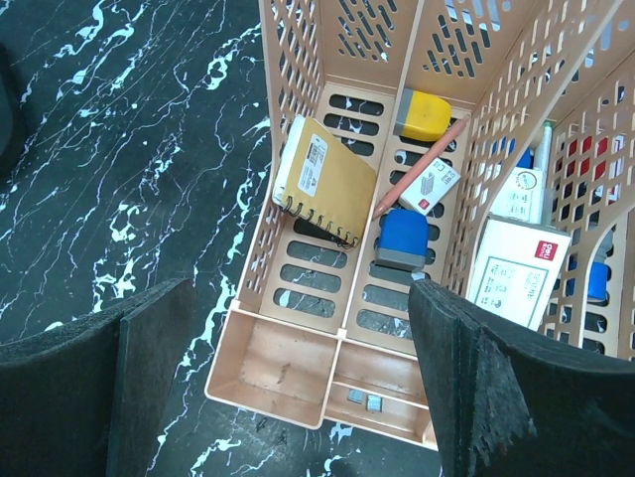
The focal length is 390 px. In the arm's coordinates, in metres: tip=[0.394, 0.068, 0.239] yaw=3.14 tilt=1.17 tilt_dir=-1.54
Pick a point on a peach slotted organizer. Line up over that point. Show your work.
Peach slotted organizer: at (316, 347)
Where the gripper would land: (320, 328)
Gap right in the image ≈ -0.005 m
Gap up in the image ≈ -0.017 m
Image right, in the arm's axes = (cos(yaw), sin(yaw)) = (cos(3.14), sin(3.14)) = (-1.000, 0.002)
Image up, in the arm's axes = (-sin(yaw), cos(yaw)) = (-0.002, -1.000)
Move = gap right × image right + gap up × image up = -0.005 × (-1.000, 0.002) + (-0.017) × (-0.002, -1.000) = (0.005, 0.017) m
Goal = tip + move = (0.394, 0.068) + (0.005, 0.017) = (0.399, 0.085) m
Length of the move = √(0.005² + 0.017²) = 0.018 m
Lined up already (within 0.02 m)? 0.018 < 0.02, so yes
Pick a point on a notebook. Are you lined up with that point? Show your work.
Notebook: at (324, 184)
Where the gripper would land: (320, 328)
Gap right in the image ≈ 0.008 m
Gap up in the image ≈ 0.115 m
Image right, in the arm's axes = (cos(yaw), sin(yaw)) = (cos(3.14), sin(3.14)) = (-1.000, 0.002)
Image up, in the arm's axes = (-sin(yaw), cos(yaw)) = (-0.002, -1.000)
Move = gap right × image right + gap up × image up = 0.008 × (-1.000, 0.002) + 0.115 × (-0.002, -1.000) = (-0.008, -0.115) m
Goal = tip + move = (0.394, 0.068) + (-0.008, -0.115) = (0.386, -0.047) m
Length of the move = √((-0.008)² + (-0.115)²) = 0.115 m
Lined up (within 0.02 m)? 0.115 ≥ 0.02, so no
